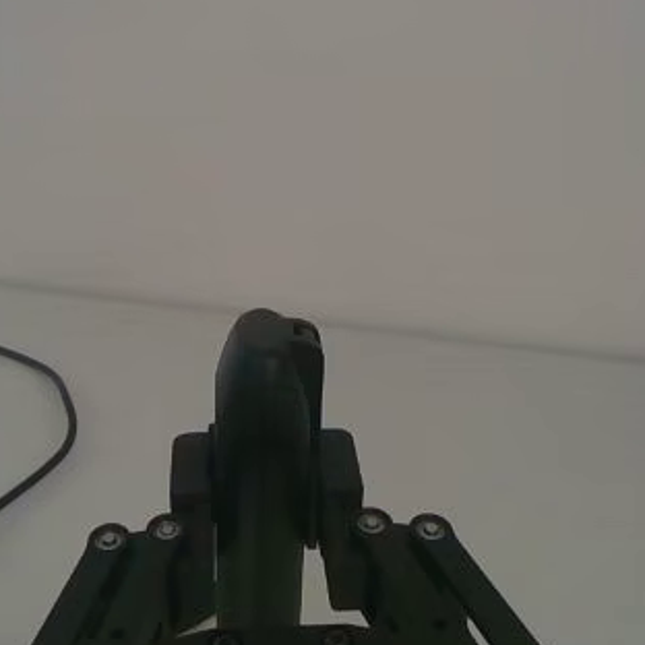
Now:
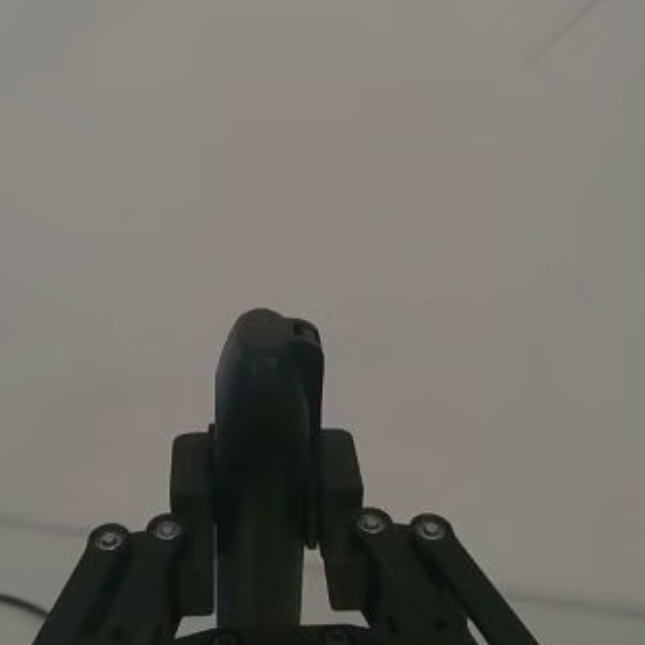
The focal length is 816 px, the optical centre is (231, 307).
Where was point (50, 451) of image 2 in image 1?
[34, 206]
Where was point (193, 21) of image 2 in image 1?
out of view
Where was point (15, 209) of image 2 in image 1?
out of view
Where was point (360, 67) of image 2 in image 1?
out of view
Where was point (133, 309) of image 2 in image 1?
[123, 37]
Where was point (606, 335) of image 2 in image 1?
out of view
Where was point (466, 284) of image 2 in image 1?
[499, 1]
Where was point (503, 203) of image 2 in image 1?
out of view
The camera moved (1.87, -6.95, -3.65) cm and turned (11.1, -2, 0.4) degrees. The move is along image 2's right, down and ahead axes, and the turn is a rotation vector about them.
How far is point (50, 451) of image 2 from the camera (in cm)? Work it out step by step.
Same point in image 1: (34, 206)
Lens distortion: small
With the camera's turn undone = (34, 206) rotated by (-11.1, 2, -0.4) degrees = (65, 366)
Shift in y = 366 - 451 = -85 px
Pixels from centre = 366 - 307 = 59 px
Depth = (focal length · move down - pixels from centre · move ahead) / shift = (816 · (-6.95) - 59 · (-3.65)) / (-85) = (-5671.2 - (-215.35)) / (-85) = -5455.85 / (-85) = 64.2 cm
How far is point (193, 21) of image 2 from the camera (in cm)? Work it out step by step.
Same point in image 1: out of view, so can't triangulate
Depth by eye ≈ 51.2 cm
